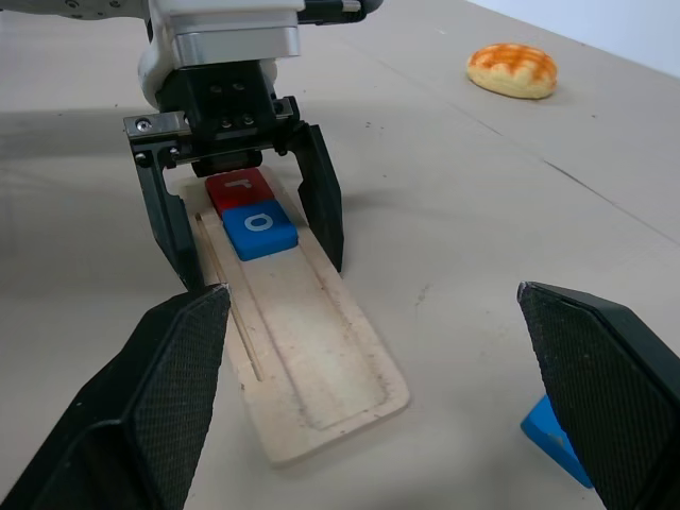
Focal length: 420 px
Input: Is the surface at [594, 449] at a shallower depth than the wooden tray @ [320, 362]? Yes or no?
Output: yes
